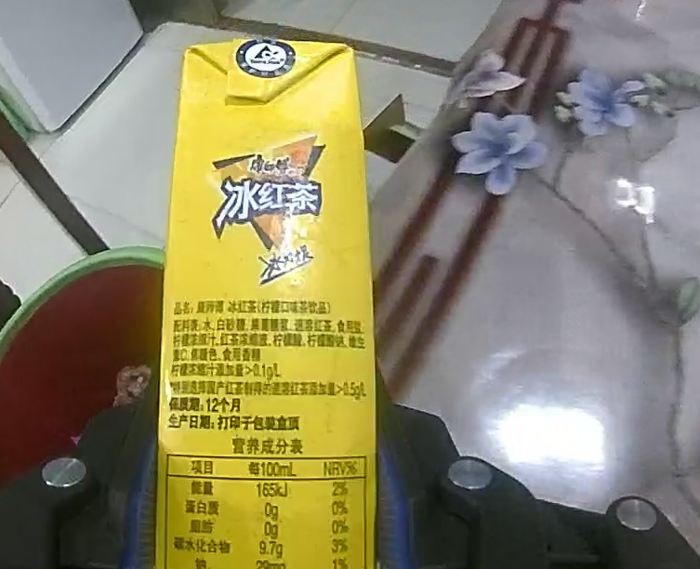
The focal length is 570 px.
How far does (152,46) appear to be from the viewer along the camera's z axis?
1.66 m

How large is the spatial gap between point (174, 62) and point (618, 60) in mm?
1525

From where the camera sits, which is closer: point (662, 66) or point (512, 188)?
point (512, 188)

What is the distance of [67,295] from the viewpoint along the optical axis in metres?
0.44

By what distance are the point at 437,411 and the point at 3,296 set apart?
0.47 meters

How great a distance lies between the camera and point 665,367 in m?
0.27

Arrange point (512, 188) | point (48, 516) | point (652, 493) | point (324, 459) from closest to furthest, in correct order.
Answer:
point (48, 516) < point (324, 459) < point (652, 493) < point (512, 188)

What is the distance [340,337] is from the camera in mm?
96

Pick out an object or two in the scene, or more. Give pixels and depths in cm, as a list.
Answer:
- tall yellow iced-tea carton (268, 344): 9.3 cm
- flowered table (588, 325): 28.6 cm

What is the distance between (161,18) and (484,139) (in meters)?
1.74

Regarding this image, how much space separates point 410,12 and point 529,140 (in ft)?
4.64

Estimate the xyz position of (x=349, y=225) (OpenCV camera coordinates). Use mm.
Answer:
(0, -10, 101)

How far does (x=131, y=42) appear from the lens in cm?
163.1

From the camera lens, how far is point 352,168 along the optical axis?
10.4cm

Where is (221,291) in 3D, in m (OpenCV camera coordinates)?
(-0.021, 0.001, 0.095)

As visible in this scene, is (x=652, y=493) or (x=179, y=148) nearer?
(x=179, y=148)

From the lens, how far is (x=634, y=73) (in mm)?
367

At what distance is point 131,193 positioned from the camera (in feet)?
4.48
